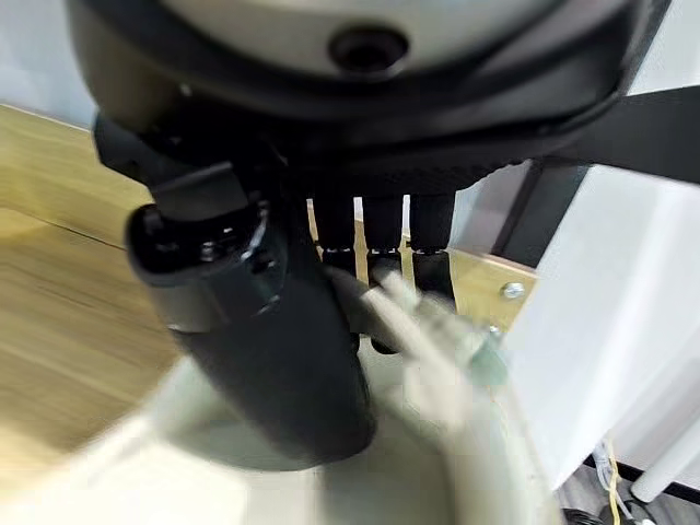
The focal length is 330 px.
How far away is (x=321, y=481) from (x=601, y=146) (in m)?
0.153

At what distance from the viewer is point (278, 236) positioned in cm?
6.0

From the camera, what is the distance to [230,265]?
0.055 metres

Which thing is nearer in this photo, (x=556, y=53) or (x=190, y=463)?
(x=556, y=53)

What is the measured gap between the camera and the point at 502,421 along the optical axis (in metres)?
0.095

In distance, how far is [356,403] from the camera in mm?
88

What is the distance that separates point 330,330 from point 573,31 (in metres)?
0.062

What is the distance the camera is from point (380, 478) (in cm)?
11.6

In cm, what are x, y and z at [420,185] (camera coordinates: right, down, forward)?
(1.7, -2.1, 7.7)

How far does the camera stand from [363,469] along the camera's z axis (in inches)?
4.71

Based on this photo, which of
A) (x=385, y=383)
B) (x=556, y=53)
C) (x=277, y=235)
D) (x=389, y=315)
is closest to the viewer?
(x=556, y=53)

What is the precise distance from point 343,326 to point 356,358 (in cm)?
1.1

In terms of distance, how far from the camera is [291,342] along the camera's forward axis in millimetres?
68

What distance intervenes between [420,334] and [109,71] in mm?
82

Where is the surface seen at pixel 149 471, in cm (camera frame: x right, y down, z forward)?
(-8.1, 8.1, 13.5)

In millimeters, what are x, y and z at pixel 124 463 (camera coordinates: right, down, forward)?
(-91, 77, 135)

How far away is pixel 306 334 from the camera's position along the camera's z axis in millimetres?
69

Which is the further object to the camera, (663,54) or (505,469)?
(663,54)

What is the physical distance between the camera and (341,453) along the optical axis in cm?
11.5

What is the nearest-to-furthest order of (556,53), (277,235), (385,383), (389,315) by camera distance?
1. (556,53)
2. (277,235)
3. (389,315)
4. (385,383)

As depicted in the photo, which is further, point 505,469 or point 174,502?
point 174,502

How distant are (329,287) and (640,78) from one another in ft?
0.633

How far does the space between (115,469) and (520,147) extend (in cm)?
17.6
